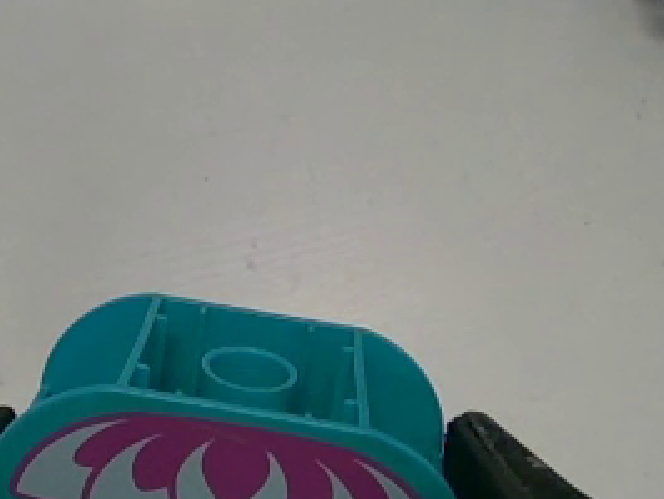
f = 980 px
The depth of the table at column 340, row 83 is 0.399 m.
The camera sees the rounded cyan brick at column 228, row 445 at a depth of 0.112 m.
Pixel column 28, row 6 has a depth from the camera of 0.353 m.
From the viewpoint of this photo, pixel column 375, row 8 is 0.414 m away.
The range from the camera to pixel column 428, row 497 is 0.115 m.
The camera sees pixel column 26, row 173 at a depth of 0.338 m.
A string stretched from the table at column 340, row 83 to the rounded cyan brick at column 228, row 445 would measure 0.301 m.
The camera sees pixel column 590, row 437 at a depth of 0.409 m.
